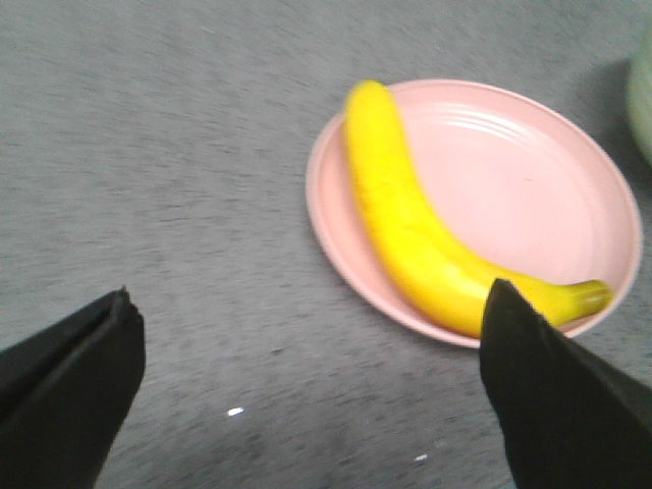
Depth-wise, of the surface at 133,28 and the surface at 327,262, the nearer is the surface at 327,262.
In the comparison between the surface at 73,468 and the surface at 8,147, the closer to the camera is the surface at 73,468.
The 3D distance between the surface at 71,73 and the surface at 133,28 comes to 6.7 centimetres.
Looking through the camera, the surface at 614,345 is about 27.2 centimetres away.
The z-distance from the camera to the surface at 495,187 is 32.5 centimetres.
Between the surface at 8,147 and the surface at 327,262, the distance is 22.0 centimetres.
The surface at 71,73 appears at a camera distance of 36.8 centimetres.
